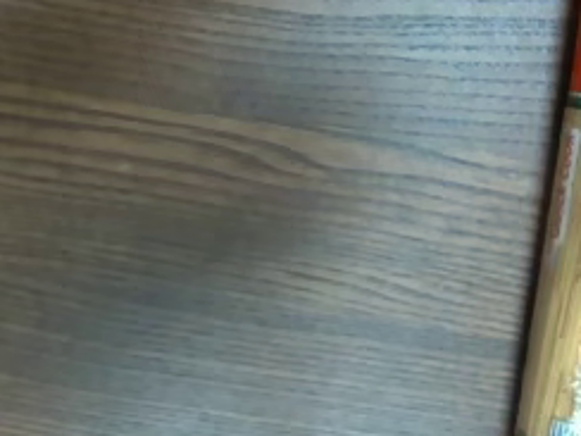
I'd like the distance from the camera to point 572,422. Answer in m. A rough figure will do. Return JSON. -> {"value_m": 0.29}
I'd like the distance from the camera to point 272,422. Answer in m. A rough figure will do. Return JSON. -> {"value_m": 0.32}
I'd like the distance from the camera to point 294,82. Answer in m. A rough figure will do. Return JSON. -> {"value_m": 0.28}
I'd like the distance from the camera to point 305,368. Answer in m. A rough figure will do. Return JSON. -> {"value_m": 0.31}
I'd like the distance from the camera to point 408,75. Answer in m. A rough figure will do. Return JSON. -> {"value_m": 0.28}
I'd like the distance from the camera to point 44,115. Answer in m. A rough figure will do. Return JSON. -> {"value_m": 0.29}
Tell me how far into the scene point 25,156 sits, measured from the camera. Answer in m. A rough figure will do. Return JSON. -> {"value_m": 0.29}
